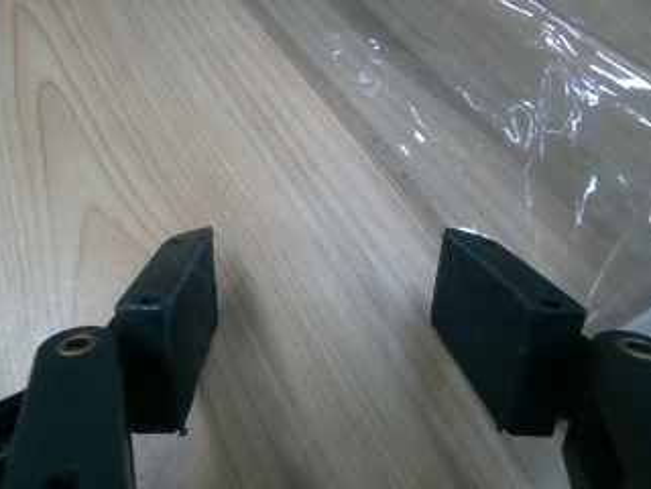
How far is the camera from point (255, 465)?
3.58 inches

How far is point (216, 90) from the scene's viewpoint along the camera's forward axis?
0.14 meters

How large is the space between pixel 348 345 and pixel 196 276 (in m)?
0.04

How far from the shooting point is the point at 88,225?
0.12 metres

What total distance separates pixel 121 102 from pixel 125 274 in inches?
2.51

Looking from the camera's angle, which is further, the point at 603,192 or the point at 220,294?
the point at 603,192

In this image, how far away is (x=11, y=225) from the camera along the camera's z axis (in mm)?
114

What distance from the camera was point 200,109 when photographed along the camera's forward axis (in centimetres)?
14.0

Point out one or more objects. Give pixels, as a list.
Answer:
- clear plastic bag (554, 113)

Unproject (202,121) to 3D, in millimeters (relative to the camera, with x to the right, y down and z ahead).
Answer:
(-39, -39, 138)

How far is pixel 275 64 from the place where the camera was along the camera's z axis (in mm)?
153

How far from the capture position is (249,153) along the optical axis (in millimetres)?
132

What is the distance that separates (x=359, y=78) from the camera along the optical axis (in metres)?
0.15

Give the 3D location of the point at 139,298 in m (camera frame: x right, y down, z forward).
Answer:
(-0.029, 0.008, 0.065)

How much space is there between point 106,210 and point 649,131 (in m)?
0.17

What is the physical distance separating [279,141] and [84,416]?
10.2 centimetres

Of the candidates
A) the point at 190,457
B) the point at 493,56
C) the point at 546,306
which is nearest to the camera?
the point at 546,306

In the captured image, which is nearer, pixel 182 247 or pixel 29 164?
pixel 182 247
